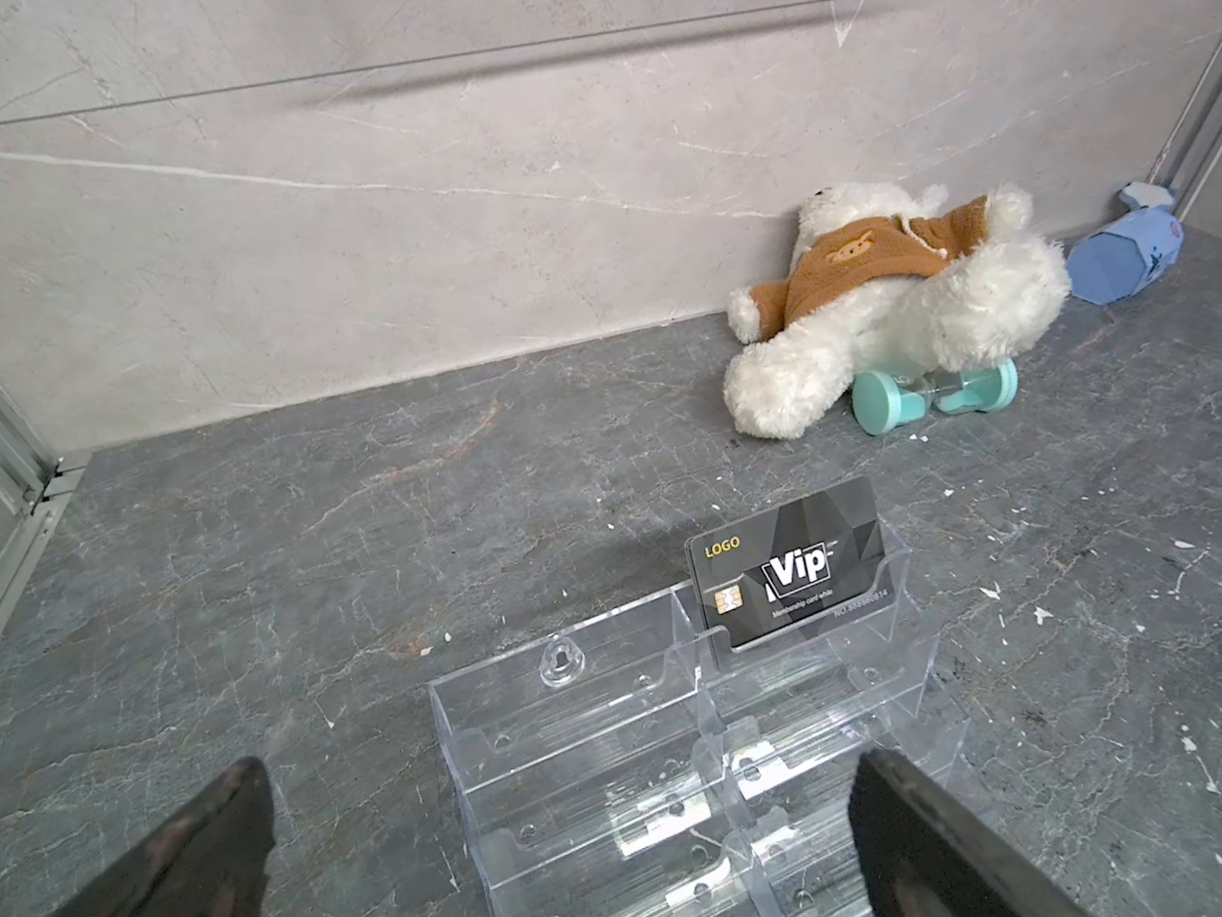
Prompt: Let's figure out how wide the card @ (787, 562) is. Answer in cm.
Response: 4.7

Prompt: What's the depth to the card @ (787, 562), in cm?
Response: 24.2

